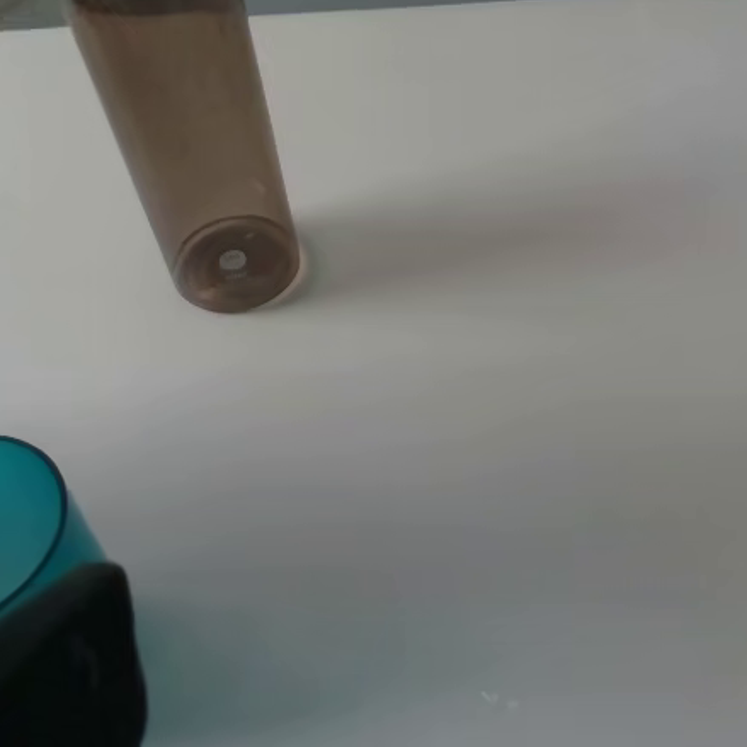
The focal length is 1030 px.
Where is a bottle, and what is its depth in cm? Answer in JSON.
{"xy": [157, 11], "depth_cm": 35.6}
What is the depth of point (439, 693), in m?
0.373
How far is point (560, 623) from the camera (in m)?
0.390
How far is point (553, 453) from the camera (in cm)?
44.0
